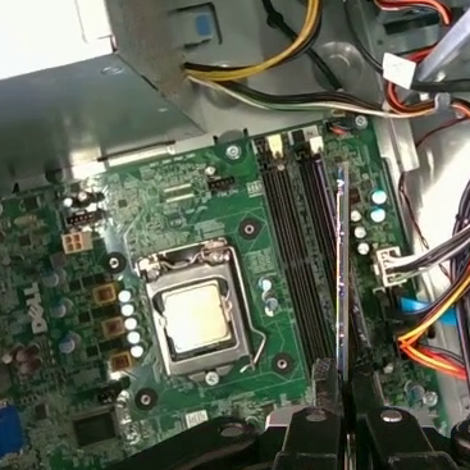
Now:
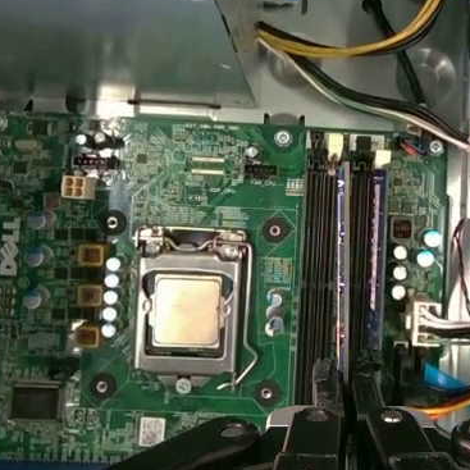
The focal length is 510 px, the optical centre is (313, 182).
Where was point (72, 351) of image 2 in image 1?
[112, 378]
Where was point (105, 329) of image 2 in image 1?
[134, 351]
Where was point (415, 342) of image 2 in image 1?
[386, 283]
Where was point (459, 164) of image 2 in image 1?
[385, 130]
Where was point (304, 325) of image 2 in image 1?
[296, 299]
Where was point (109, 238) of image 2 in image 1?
[115, 277]
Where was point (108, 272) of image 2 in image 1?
[122, 304]
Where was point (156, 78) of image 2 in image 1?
[115, 133]
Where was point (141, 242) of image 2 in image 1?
[142, 272]
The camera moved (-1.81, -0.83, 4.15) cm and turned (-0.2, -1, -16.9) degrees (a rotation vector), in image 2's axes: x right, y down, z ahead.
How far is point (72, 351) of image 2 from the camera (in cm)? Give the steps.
Same point in image 1: (112, 378)
Lens distortion: small
Without the rotation = (112, 378) rotated by (0.2, 1, 16.9) degrees = (75, 310)
Shift in y = 310 − 351 = -41 px
Pixels from centre = 310 − 182 = 128 px
Depth = (focal length × move down − pixels from centre × move ahead) ÷ shift = (510 × (-0.83) − 128 × 4.15) ÷ (-41) = (-423.3 − 531.2) ÷ (-41) = -954.5 ÷ (-41) = 23.3 cm
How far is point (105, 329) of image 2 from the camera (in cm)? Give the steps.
Same point in image 1: (134, 351)
Lens distortion: small
Without the rotation = (134, 351) rotated by (0.2, 1, 16.9) degrees = (103, 290)
Shift in y = 290 − 329 = -39 px
Pixels from centre = 290 − 182 = 108 px
Depth = (focal length × move down − pixels from centre × move ahead) ÷ shift = (510 × (-0.83) − 108 × 4.15) ÷ (-39) = (-423.3 − 448.2) ÷ (-39) = -871.5 ÷ (-39) = 22.3 cm
